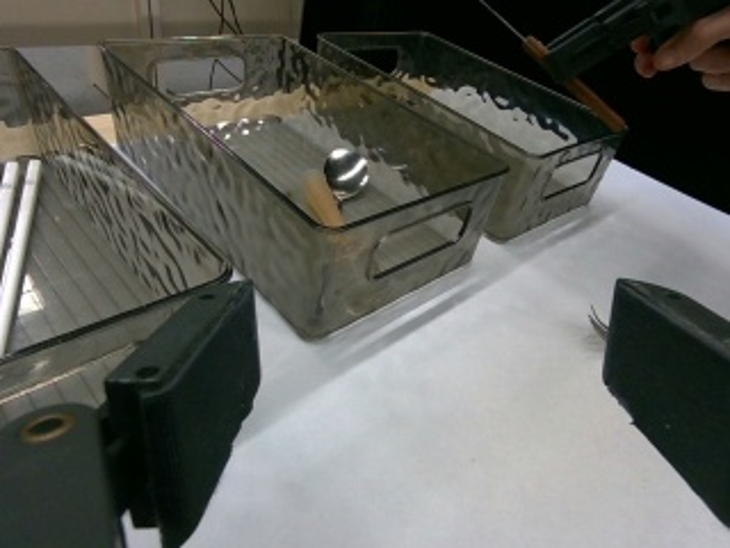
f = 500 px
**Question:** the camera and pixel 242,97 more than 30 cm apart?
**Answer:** Yes.

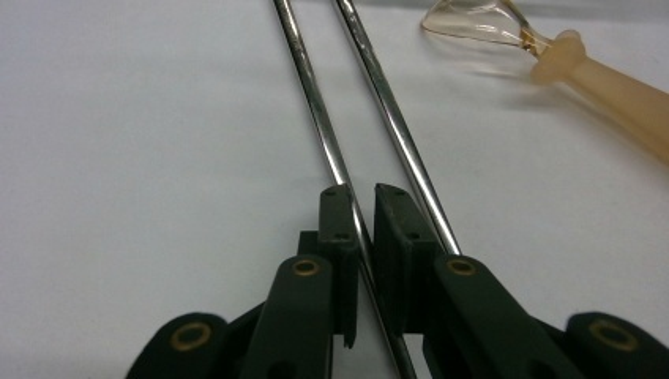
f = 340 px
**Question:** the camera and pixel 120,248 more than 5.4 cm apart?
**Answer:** Yes.

